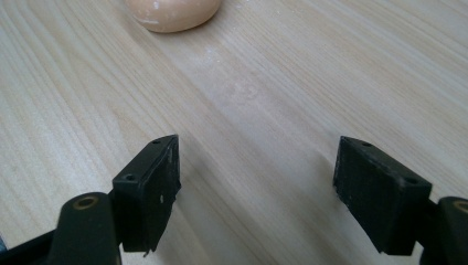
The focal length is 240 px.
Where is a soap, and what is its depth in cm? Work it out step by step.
Position in the image: (173, 12)
Opposite edges: (134, 16), (212, 16)
Size in pixels = 212 - 134 = 78 px
Physical size ≈ 4.0 cm
Distance from the camera = focal length * physical size / size in pixels = 240 * 4.0 / 78 = 12.3 cm
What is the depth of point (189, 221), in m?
0.103
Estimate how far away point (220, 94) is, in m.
0.122
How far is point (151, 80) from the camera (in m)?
0.126
